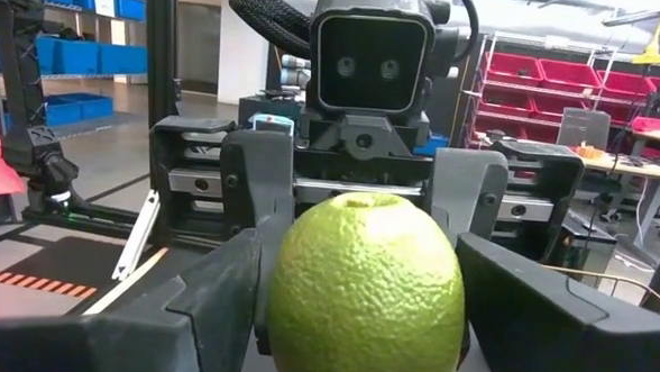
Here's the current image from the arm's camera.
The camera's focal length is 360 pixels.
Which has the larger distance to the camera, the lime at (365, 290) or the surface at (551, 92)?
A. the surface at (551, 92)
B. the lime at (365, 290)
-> A
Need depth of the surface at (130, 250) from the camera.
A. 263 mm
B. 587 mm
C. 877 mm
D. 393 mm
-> B
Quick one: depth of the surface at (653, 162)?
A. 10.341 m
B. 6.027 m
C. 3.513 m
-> C
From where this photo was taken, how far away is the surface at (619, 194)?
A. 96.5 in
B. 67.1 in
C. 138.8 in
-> C
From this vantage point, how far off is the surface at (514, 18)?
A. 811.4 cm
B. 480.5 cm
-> B
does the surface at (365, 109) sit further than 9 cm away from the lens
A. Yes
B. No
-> A
